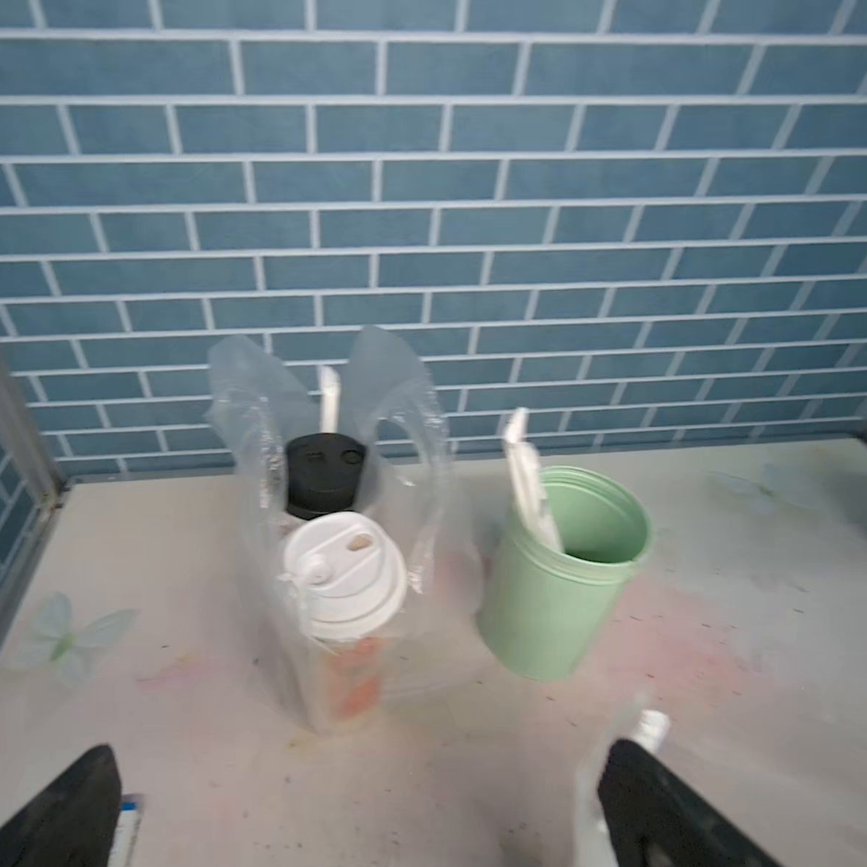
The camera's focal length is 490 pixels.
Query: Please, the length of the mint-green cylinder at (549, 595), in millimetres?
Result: Looks like 181 mm.
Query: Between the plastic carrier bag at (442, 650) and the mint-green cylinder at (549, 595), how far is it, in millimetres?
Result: They're about 127 mm apart.
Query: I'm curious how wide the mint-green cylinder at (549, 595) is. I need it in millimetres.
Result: Maybe 98 mm.
